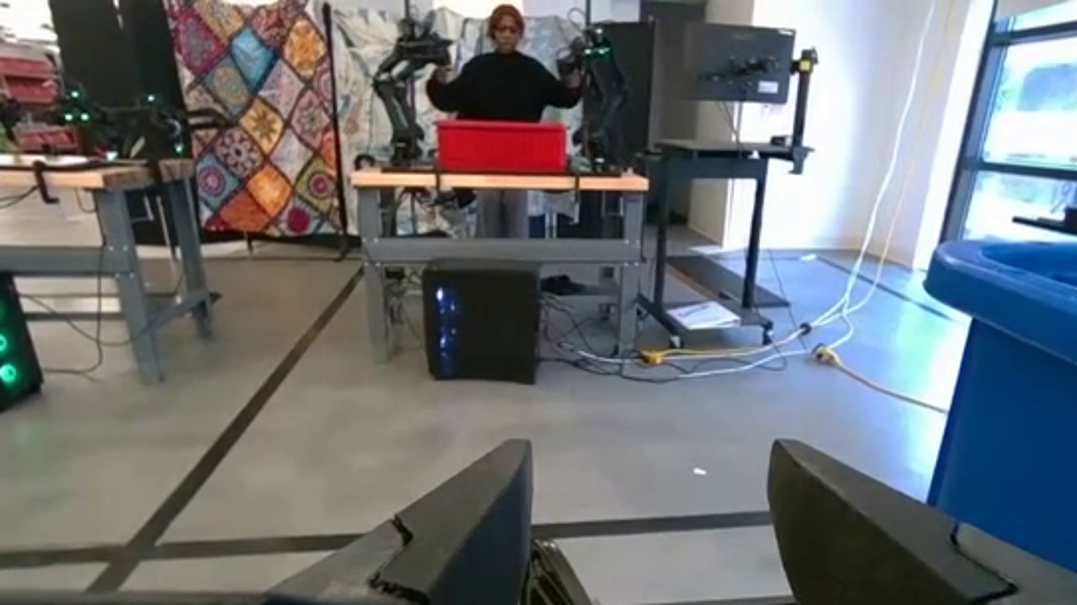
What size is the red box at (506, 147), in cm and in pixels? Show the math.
Real span ~ 51.9 cm
Edge pixels: (439, 145), (564, 149)
Span in pixels = sqrt((564 - 439)**2 + (149 - 145)**2) = 125 px
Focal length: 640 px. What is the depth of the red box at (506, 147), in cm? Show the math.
Distance = focal length * real span / span in pixels = 640 * 51.9 / 125 = 265.7 cm
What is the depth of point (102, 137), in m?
2.600
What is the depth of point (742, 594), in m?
1.560
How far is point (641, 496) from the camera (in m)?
1.967
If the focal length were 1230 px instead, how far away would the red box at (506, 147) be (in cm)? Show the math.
Distance = focal length * real span / span in pixels = 1230 * 51.9 / 125 = 510.7 cm
